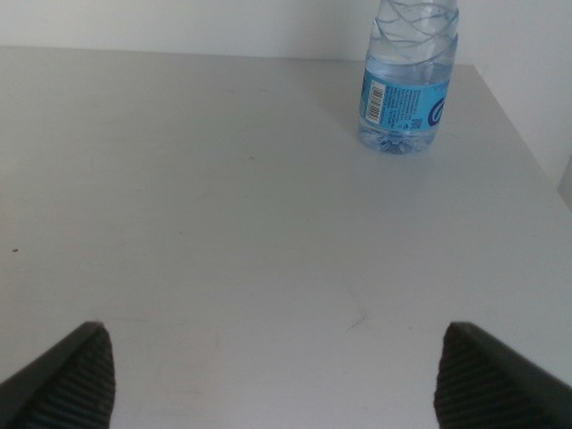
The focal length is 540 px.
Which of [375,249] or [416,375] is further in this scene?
[375,249]

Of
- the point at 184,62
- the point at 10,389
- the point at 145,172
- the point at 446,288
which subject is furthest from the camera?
the point at 184,62

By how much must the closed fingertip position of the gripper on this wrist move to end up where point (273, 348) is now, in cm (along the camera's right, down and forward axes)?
(-0.5, 4.0, 16.8)

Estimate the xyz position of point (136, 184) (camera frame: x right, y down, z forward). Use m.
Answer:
(-0.113, -0.023, 0.401)

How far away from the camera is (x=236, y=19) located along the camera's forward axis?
592 millimetres

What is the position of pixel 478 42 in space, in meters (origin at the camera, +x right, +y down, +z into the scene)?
(0.205, -0.184, 0.594)

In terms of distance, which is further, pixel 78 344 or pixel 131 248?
pixel 131 248

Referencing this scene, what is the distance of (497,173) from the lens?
1.448ft

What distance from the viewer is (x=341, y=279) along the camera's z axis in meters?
0.332

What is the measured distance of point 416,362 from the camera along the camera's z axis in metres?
0.285

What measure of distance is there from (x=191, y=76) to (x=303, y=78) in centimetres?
11.9

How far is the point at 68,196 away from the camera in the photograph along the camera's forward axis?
0.384 metres

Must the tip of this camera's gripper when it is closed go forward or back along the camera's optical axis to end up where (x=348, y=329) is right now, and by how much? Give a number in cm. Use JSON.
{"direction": "forward", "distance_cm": 18.2}

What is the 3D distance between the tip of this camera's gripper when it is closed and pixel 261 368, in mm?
164

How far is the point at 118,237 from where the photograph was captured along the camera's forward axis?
0.351m

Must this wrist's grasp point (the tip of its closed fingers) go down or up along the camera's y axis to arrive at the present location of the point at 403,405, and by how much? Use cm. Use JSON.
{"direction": "down", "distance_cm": 6.0}

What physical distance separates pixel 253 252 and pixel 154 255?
2.49 inches

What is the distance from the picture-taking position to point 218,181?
411 mm

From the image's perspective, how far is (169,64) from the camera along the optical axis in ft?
1.926

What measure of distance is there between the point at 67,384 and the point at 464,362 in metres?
0.074

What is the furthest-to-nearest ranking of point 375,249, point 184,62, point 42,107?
point 184,62 → point 42,107 → point 375,249

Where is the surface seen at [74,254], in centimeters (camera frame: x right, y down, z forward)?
(-13.4, 2.5, 33.5)

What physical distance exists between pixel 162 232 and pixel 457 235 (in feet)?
0.651

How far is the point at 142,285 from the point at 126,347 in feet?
0.153

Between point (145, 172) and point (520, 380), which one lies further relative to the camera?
point (145, 172)

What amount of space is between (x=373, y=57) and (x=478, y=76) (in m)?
0.227

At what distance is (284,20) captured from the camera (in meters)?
0.594
